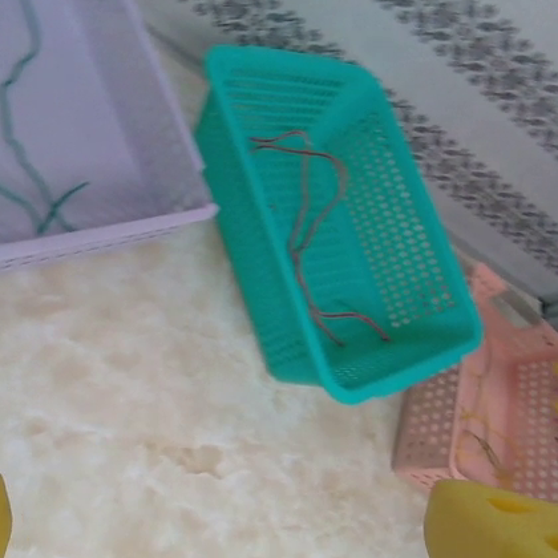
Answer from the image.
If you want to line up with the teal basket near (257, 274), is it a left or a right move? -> Looks like right.
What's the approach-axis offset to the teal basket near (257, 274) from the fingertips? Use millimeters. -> Around 391 mm forward.
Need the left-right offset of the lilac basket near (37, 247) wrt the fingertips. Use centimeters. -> 12.3 cm left, roughly.
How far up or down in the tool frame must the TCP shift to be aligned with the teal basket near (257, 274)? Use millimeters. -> The gripper should go 114 mm down.
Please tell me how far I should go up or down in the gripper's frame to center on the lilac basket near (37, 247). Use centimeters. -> It's 4.5 cm down in the gripper's frame.
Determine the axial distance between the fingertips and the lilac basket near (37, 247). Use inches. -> Looks like 10.5 in.
